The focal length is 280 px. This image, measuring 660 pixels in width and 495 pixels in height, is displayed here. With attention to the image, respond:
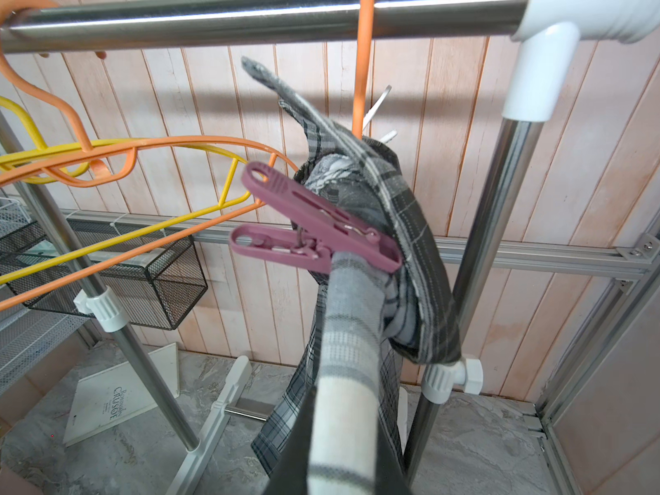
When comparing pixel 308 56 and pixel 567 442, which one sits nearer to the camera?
pixel 308 56

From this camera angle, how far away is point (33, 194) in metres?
0.270

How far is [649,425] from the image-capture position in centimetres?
40.4

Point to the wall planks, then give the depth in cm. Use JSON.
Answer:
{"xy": [216, 90], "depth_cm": 45.0}

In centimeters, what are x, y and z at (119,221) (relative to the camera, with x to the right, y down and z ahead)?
(-42.8, -5.0, 58.0)

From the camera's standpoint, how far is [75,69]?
0.466 metres

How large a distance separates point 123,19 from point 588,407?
79.6cm

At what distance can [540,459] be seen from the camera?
532mm

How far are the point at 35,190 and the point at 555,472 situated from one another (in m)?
0.874

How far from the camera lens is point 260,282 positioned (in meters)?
0.635

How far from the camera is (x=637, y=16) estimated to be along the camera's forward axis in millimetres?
114

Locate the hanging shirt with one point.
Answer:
(292, 416)

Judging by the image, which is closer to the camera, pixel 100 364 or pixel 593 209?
pixel 593 209

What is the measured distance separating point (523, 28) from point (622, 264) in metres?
0.445

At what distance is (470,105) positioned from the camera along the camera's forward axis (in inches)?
14.39

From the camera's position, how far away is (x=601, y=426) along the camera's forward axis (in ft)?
1.565

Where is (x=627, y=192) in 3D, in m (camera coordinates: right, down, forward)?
(0.401, -0.070, 0.358)

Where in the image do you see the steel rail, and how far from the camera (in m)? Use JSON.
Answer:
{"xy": [216, 22], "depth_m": 0.155}

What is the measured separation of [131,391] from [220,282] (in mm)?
329

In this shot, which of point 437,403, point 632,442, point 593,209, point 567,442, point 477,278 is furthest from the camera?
point 567,442
